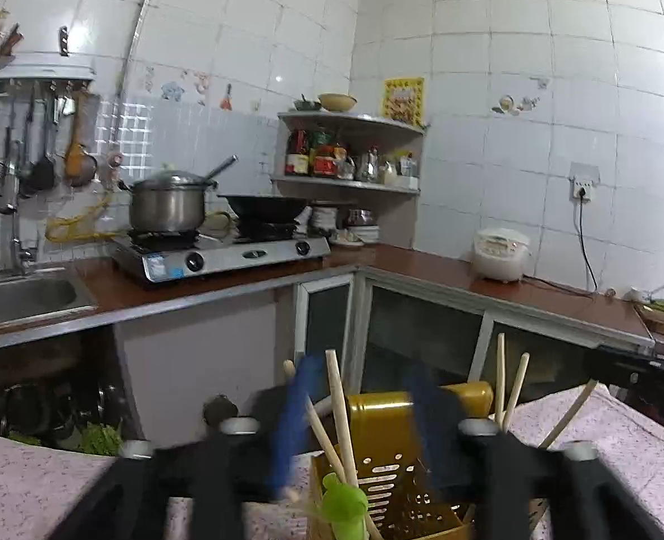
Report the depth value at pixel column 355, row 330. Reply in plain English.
I'd estimate 4.6 feet.
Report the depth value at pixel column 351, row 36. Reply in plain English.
Approximately 6.1 feet.
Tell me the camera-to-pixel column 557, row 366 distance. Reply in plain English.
I'd estimate 3.1 feet.
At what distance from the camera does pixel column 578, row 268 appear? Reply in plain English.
It's 4.2 feet away.
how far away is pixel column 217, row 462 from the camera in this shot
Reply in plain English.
0.2 feet, roughly.
